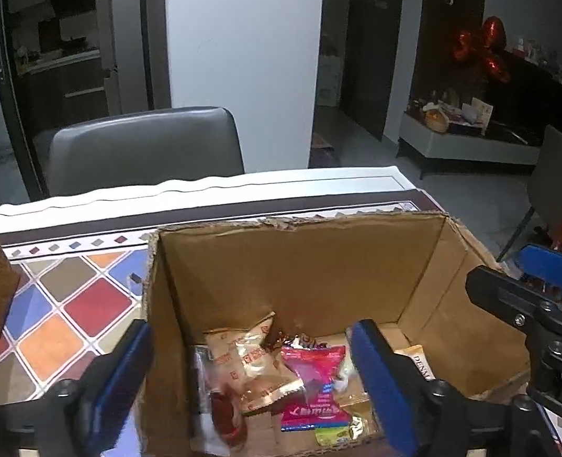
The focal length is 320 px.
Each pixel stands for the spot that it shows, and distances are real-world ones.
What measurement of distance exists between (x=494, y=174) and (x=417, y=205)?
2717mm

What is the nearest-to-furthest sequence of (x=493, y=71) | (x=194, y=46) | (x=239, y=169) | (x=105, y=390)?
(x=105, y=390)
(x=239, y=169)
(x=194, y=46)
(x=493, y=71)

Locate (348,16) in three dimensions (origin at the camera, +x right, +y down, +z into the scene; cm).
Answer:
(76.9, -226.2, 286.1)

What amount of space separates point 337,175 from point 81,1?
3.465 metres

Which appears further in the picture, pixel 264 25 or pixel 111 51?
pixel 111 51

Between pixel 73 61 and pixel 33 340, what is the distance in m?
3.206

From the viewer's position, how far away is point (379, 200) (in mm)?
542

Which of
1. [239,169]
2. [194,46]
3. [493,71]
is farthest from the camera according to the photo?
[493,71]

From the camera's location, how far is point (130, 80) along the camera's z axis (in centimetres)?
117.7

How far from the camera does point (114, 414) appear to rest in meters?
0.070

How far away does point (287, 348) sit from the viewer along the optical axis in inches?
11.01

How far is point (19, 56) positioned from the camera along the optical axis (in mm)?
2247

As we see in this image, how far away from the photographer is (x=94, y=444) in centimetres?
5.6

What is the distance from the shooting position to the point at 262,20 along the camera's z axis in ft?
3.406

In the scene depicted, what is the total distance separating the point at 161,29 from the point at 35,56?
9.318 ft

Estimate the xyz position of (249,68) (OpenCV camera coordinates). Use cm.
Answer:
(-11.1, -62.6, 115.0)

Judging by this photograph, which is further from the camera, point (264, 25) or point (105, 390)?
point (264, 25)

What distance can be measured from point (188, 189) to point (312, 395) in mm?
392

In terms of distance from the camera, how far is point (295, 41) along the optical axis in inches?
44.23

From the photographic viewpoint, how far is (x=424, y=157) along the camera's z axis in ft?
7.313

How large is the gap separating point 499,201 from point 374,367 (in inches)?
106.12

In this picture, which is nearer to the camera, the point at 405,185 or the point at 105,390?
the point at 105,390

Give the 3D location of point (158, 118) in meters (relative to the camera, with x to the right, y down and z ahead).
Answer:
(-0.222, -0.205, 0.540)
